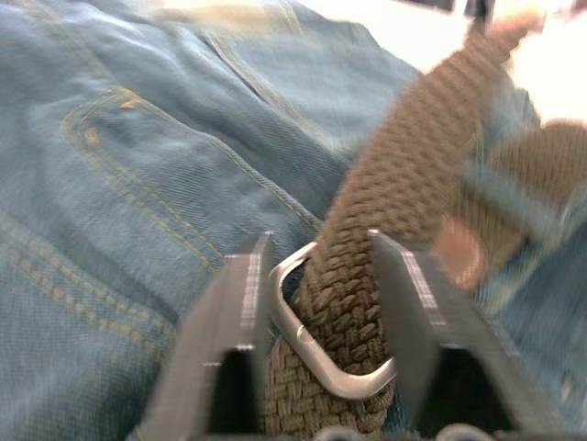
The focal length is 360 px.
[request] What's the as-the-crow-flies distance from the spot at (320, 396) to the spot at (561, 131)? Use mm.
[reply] 147mm
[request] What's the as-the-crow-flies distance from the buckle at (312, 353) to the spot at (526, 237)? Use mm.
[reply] 105mm
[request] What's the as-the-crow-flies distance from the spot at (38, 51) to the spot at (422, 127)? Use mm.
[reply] 172mm
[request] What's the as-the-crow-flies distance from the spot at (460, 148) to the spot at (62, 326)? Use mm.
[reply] 119mm
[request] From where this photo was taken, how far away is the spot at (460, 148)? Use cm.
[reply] 10.7cm
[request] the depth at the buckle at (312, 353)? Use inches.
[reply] 3.4in
